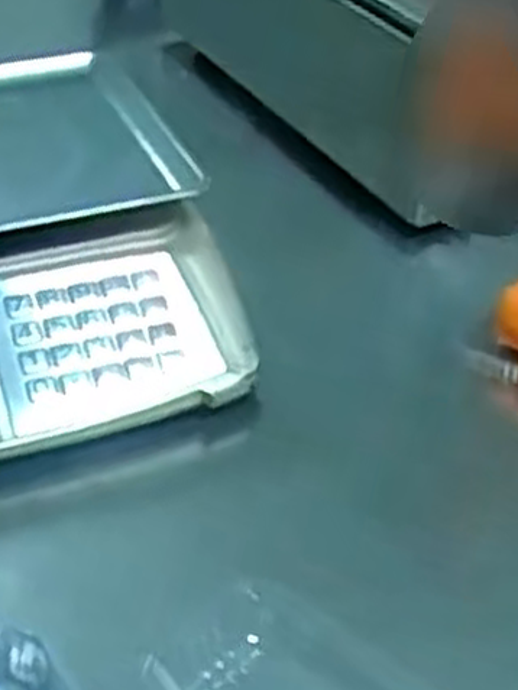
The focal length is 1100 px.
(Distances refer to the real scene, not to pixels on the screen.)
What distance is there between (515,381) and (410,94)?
333mm

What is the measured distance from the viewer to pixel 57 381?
2.176 ft

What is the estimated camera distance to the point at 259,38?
1.100 m

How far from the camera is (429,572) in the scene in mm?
601

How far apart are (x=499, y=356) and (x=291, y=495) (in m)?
0.184

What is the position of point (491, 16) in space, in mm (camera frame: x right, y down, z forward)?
(167, -237, 835)

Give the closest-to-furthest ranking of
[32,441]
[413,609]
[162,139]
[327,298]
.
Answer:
[413,609] < [32,441] < [162,139] < [327,298]

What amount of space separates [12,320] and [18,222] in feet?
0.208

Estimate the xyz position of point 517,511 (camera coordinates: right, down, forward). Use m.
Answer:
(0.150, 0.097, 0.652)

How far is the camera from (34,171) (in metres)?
0.756

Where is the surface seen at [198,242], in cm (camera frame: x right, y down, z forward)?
(-4.0, -6.7, 73.3)

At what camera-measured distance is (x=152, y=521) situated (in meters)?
0.634

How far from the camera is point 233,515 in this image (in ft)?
2.087

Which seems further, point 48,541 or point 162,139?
point 162,139

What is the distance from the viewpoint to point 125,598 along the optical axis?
1.894 feet

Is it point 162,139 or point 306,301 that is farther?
point 306,301

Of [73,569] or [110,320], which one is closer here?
[73,569]

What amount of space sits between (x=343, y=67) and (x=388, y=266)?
192mm

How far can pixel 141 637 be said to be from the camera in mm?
557

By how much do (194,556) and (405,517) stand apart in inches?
5.16

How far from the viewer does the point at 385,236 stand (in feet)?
3.013

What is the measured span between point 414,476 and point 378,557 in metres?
0.089

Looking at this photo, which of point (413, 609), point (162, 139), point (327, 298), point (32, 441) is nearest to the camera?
point (413, 609)
